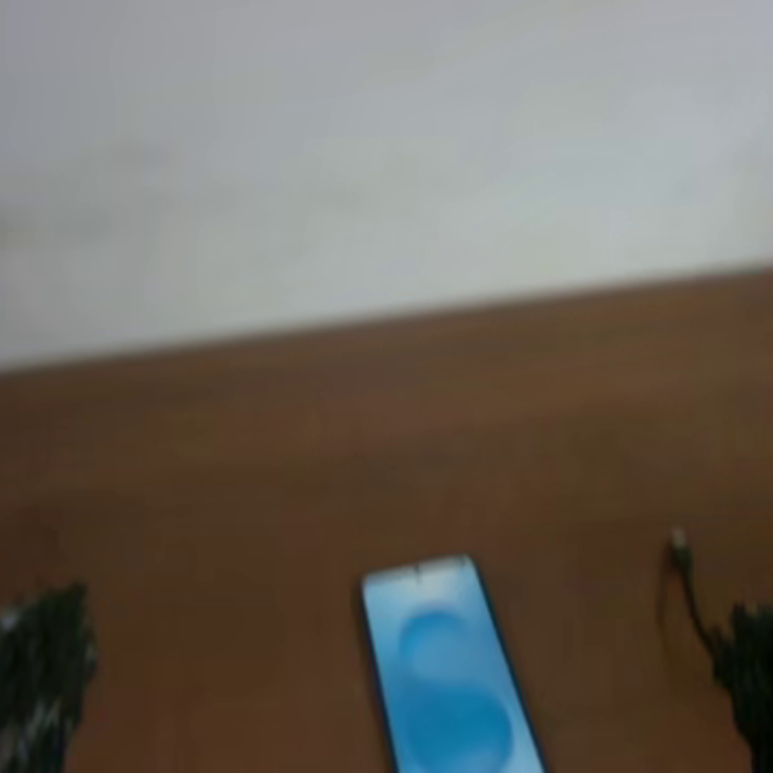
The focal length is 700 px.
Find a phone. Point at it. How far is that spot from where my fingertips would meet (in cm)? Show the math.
Where the fingertips would meet: at (413, 634), depth ≈ 9.5 cm
Phone: at (449, 694), depth ≈ 38.6 cm
Forward = object depth − fingertip depth = 38.6 − 9.5 = 29.1 cm
Right of the fingertips ≈ 1.7 cm
Down from the fingertips ≈ 13.7 cm
Straight-line distance = √(forward² + right² + down²) = √(29.1² + 1.7² + 13.7²) = 32.2 cm
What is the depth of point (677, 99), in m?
0.561
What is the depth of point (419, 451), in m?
0.523
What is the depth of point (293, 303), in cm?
61.2
